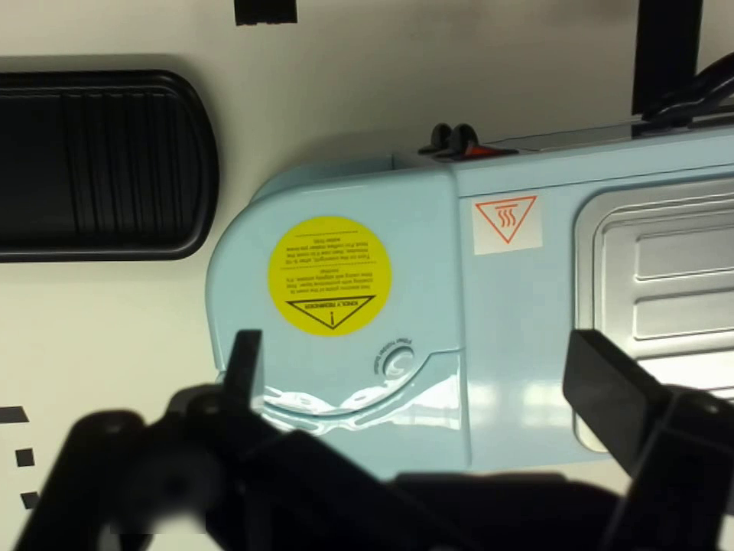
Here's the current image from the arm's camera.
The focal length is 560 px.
the yellow round sticker @ x=329, y=276 grip opening ... 6.5 cm
the yellow round sticker @ x=329, y=276 z-depth ... 29.5 cm
the small round button @ x=397, y=363 camera range ... 30.5 cm
